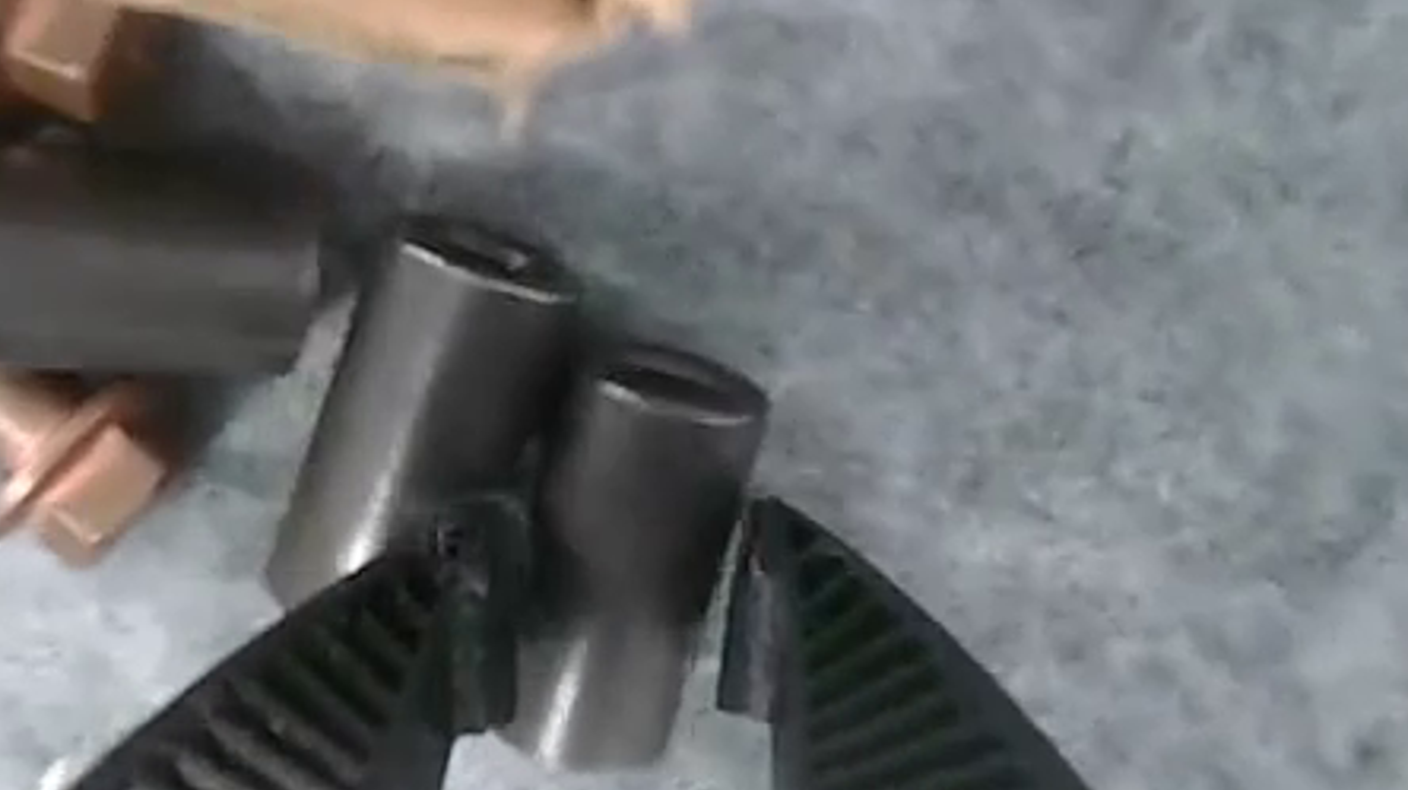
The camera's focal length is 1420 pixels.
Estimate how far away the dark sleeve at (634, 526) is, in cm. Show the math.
Physical size ~ 3.6 cm
Endpoints: (568, 764), (683, 352)
Apparent size = sqrt((683 - 568)**2 + (764 - 352)**2) = 428 px
Distance from the camera = focal length * physical size / apparent size = 1420 * 3.6 / 428 = 11.9 cm
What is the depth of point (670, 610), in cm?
11.7
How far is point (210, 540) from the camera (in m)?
0.134
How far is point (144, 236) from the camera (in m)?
0.109
